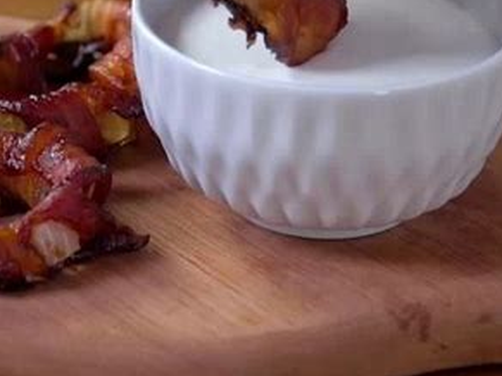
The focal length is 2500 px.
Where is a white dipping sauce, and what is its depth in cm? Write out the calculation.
Position in the image: (359, 50)
Edges: (176, 47), (494, 40)
Size in pixels = √((494 - 176)² + (47 - 40)²) = 318 px
True size ≈ 8.7 cm
Depth = focal length · true size / size in pixels = 2500 · 8.7 / 318 = 68.4 cm
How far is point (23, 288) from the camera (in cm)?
67.0
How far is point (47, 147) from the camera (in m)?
0.700
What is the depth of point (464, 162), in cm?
67.5
